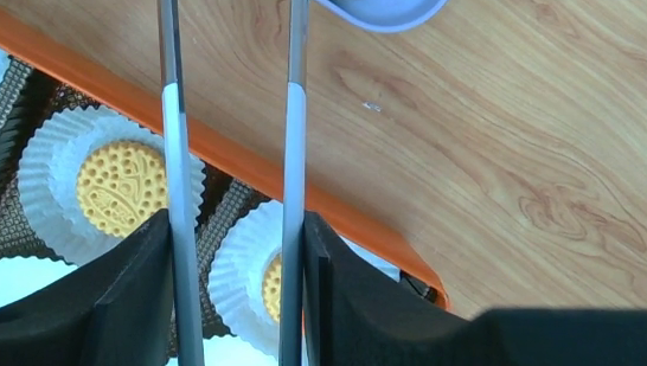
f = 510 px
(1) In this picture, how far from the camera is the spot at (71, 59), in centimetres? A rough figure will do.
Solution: around 21 cm
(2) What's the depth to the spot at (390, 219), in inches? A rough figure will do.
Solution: around 11 in
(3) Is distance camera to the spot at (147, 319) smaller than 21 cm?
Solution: yes
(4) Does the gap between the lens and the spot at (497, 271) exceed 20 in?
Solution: no
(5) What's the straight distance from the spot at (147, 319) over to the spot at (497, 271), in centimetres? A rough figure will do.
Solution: around 25 cm
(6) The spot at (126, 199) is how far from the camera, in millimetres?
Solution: around 241 mm
